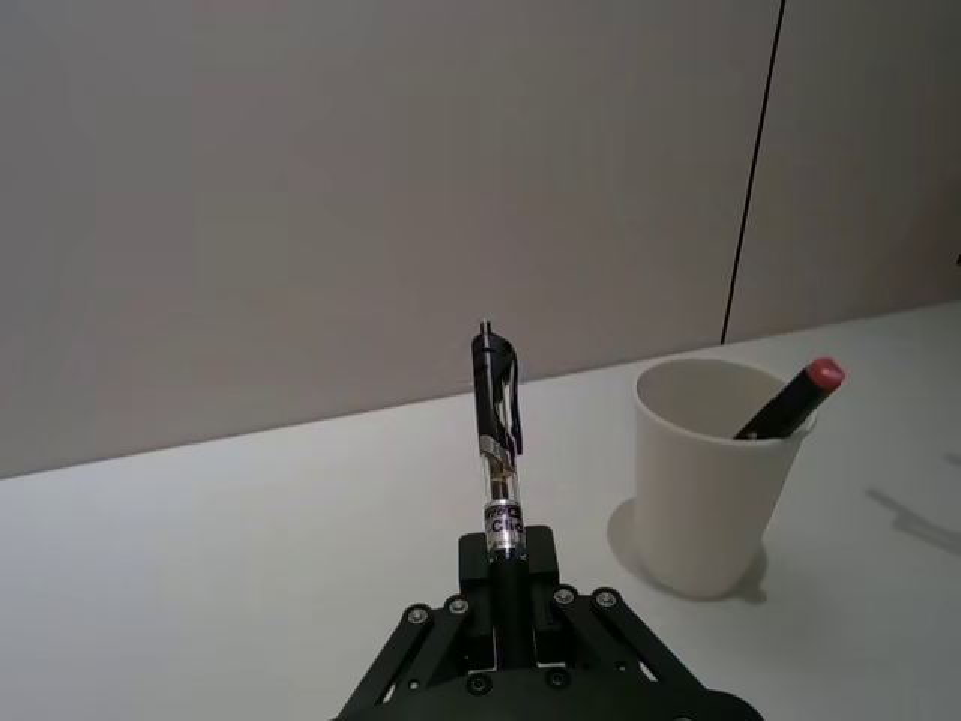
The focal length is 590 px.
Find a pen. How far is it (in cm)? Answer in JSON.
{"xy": [808, 389], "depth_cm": 24.4}
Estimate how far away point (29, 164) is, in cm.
34.4
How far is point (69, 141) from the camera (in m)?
0.35
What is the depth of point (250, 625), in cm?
30.2
